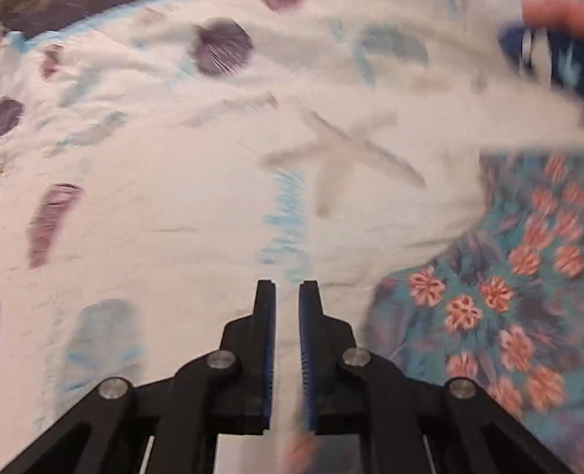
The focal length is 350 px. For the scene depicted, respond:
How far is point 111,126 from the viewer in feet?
1.445

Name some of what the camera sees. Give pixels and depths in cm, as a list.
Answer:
- white shell-print quilt [164, 166]: 28.4 cm

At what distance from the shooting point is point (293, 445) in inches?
5.09

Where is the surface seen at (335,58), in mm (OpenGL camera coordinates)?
(61, 242, -424)

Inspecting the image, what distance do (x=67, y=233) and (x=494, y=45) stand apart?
0.631 meters

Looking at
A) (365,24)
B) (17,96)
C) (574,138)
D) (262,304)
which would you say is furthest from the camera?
(17,96)

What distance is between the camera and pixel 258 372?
0.080 meters

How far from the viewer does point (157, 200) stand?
0.256 meters

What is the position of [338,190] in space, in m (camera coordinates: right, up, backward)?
(0.029, 0.029, -0.212)

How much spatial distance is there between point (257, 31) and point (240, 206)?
0.365m

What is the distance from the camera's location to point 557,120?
8.75 inches

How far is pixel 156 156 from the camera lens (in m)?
0.300

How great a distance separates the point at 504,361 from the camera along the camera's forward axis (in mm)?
124

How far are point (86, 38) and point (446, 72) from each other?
716 millimetres

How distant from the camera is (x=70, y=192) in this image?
12.70 inches

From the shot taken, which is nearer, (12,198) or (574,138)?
(574,138)

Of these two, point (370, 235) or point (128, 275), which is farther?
point (128, 275)

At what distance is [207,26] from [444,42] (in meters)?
0.377
